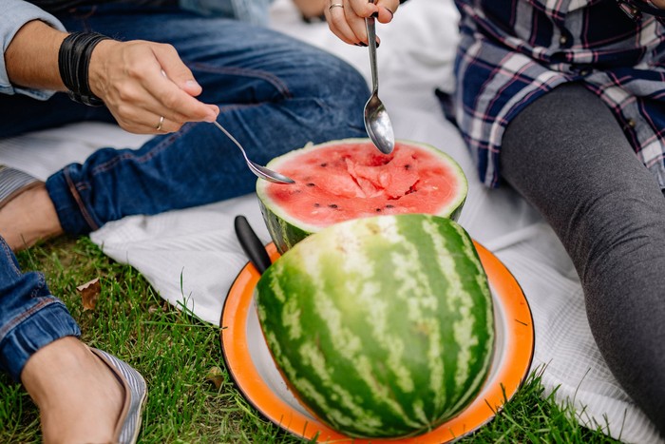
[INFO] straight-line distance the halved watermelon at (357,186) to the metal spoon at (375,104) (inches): 5
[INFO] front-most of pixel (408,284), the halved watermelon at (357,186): pixel (408,284)
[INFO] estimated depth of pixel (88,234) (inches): 43
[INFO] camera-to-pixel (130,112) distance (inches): 35
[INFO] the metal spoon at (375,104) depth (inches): 39
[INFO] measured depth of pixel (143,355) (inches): 36
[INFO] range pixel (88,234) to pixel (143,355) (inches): 9
